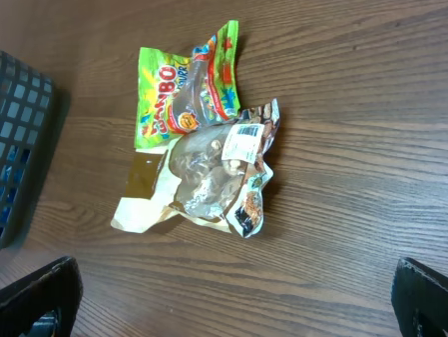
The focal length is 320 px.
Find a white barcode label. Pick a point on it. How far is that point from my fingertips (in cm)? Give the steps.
Where the fingertips would meet: pixel (233, 274), depth ~ 9.5 cm
White barcode label: pixel (242, 142), depth ~ 35.3 cm
Ahead = object depth - fingertip depth = 35.3 - 9.5 = 25.8 cm
Right of the fingertips ~ 1.0 cm
Down from the fingertips ~ -4.9 cm
Total distance = sqrt(ahead**2 + right**2 + down**2) = sqrt(25.8**2 + 1.0**2 + (-4.9)**2) = 26.3 cm
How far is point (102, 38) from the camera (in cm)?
65.3
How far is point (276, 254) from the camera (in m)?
0.335
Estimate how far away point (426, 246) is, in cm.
26.6
